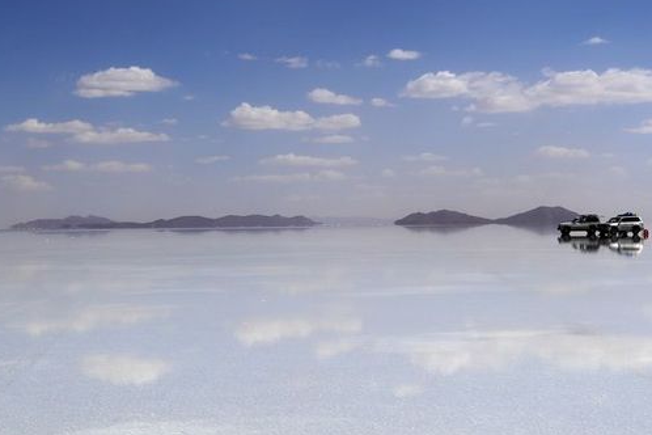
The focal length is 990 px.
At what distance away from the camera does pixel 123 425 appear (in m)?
8.46

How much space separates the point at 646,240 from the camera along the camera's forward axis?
62148mm

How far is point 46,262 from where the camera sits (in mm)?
36964

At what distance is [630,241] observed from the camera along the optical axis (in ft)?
194

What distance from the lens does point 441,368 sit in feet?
36.9

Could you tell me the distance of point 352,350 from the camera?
12.7 meters

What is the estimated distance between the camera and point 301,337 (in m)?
14.0

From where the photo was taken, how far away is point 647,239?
214ft

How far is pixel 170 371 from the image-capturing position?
37.1ft
